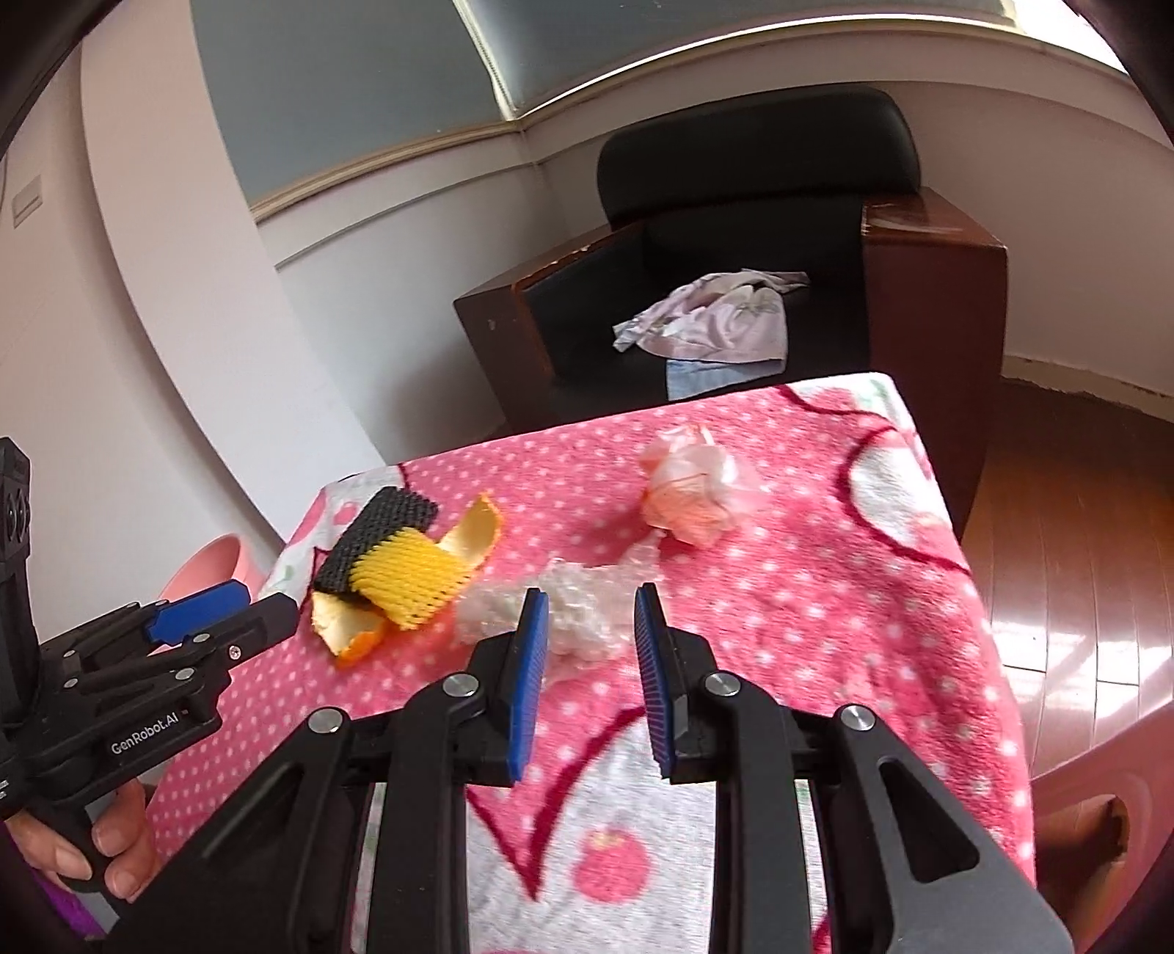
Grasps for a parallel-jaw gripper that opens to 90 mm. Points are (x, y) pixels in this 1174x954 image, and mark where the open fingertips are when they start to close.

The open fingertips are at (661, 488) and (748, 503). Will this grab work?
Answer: No

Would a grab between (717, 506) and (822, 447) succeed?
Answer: No

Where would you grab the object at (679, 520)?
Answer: [[628, 495], [784, 492]]

